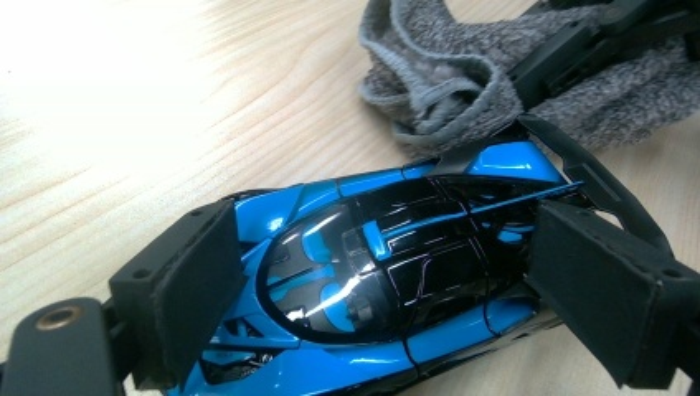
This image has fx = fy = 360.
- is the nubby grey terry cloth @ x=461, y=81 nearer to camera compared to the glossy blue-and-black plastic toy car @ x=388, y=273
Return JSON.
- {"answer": false}
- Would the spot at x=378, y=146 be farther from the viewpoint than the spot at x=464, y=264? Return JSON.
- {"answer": true}
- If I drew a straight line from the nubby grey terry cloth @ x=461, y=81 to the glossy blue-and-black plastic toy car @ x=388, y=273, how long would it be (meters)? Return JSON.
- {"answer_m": 0.08}
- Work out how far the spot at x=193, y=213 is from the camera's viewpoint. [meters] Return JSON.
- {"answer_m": 0.08}
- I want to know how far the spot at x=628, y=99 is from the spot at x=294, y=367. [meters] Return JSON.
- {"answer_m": 0.16}
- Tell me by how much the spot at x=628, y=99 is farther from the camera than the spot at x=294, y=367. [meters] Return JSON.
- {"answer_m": 0.07}
